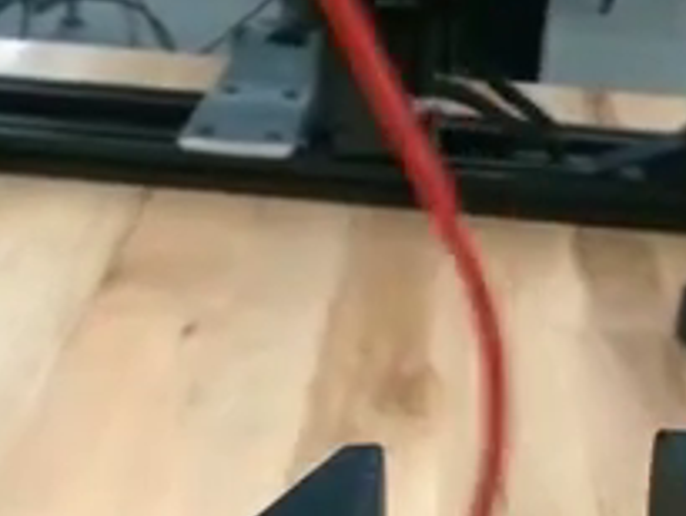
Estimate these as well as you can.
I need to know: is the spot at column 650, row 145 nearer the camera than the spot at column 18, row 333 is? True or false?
false
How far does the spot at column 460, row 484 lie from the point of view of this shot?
around 33.0 centimeters
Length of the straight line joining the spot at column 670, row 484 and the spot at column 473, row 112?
around 43.7 centimeters
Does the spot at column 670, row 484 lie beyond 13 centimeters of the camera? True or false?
false
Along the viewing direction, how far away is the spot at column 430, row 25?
around 48.3 centimeters
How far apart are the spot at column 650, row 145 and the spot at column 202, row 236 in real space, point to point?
around 20.3 centimeters
